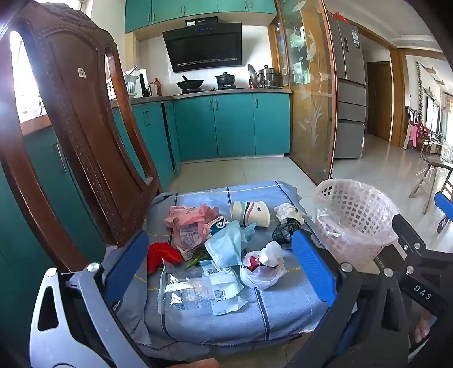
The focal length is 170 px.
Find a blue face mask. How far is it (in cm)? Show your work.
Pixel: (226, 246)
Endpoints: (211, 236), (243, 249)
Size in pixels = √((243 − 211)² + (249 − 236)²) = 35 px
True size ≈ 6.0 cm
Distance = focal length × true size ÷ size in pixels = 170 × 6.0 ÷ 35 = 29.1 cm
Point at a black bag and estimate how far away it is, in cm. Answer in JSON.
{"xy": [284, 231], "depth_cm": 30.7}
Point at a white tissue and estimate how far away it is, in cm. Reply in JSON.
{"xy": [286, 211], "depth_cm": 35.8}
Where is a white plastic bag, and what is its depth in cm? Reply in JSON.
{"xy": [265, 269], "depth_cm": 22.5}
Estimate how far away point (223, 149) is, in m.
1.887
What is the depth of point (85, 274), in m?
0.054
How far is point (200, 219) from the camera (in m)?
0.330
